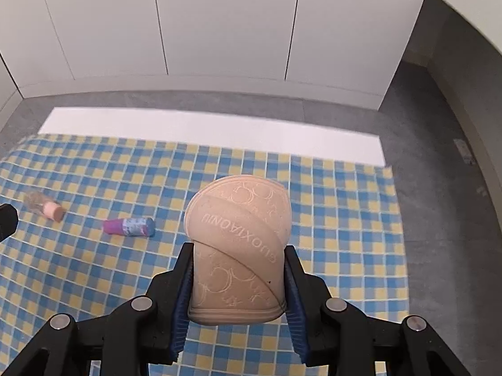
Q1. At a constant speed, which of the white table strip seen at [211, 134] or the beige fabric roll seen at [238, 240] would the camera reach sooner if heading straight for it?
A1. the beige fabric roll

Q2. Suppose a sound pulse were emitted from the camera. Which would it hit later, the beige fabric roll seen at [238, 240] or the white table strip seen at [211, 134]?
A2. the white table strip

